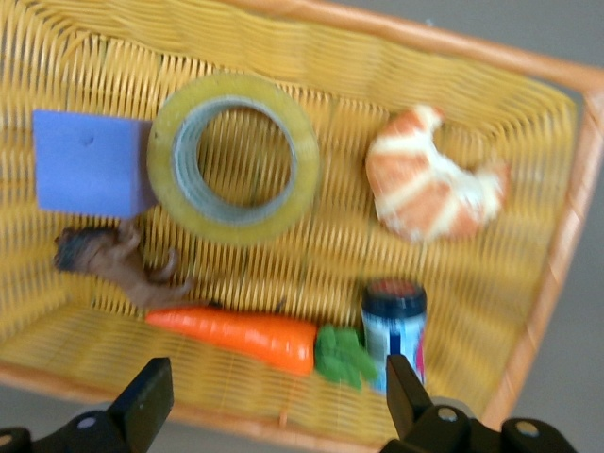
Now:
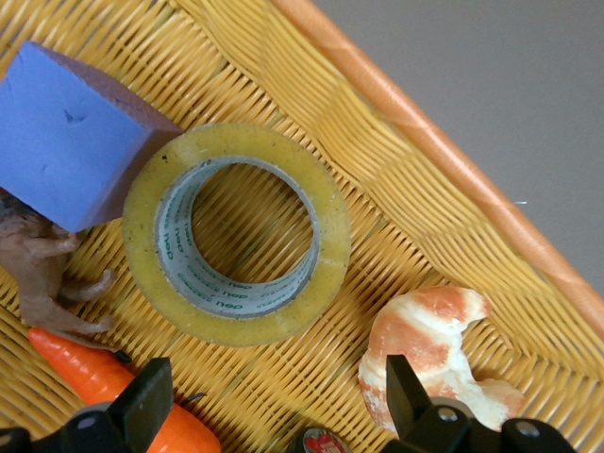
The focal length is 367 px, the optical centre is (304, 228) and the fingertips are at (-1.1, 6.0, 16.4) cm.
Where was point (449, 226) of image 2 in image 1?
[375, 69]
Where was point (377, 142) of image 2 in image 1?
[284, 39]
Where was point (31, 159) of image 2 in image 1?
[79, 184]
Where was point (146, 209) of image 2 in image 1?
[165, 178]
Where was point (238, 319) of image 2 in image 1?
[266, 217]
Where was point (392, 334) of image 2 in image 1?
[379, 169]
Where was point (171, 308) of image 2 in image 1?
[219, 235]
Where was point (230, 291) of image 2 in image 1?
[256, 209]
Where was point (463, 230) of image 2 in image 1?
[385, 64]
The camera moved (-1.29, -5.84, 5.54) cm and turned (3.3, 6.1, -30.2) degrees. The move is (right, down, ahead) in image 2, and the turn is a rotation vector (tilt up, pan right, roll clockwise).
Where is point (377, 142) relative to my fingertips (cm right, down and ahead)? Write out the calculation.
Match in image 1: (284, 39)
Lens distortion: small
With the camera's turn undone = (284, 39) rotated by (-3.3, -6.1, 30.2) degrees = (337, 70)
Parallax in y = 70 - 142 = -72 px
Pixels from centre = 70 - 228 = -158 px
Depth = (focal length × move down - pixels from centre × move ahead) / parallax = (367 × (-5.84) - (-158) × 5.54) / (-72) = (-2143.28 - (-875.32)) / (-72) = -1267.96 / (-72) = 17.6 cm
Right of the camera = (x - centre x) × depth / focal length = (377 - 304) × 17.6 / 367 = 3.5 cm
Down from the camera = (y - centre y) × depth / focal length = (142 - 228) × 17.6 / 367 = -4.1 cm
From the fingertips = (right, down, depth) - fingertips = (3.5, -4.1, 17.6) - (-1.1, 6.0, 16.4) = (4.6, -10.1, 1.2) cm
Between the fingers? no
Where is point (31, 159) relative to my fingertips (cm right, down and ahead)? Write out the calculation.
Match in image 1: (79, 184)
Lens distortion: small
With the camera's turn undone = (79, 184) rotated by (-3.3, -6.1, 30.2) degrees = (79, 79)
Parallax in y = 79 - 159 = -80 px
Pixels from centre = 79 - 228 = -149 px
Depth = (focal length × move down - pixels from centre × move ahead) / parallax = (367 × (-5.84) - (-149) × 5.54) / (-80) = (-2143.28 - (-825.46)) / (-80) = -1317.82 / (-80) = 16.5 cm
Right of the camera ≈ -12.4 cm
Down from the camera ≈ -3.2 cm
From the fingertips = (right, down, depth) - fingertips = (-12.4, -3.2, 16.5) - (-1.1, 6.0, 16.4) = (-11.3, -9.2, 0.1) cm
Between the fingers? no
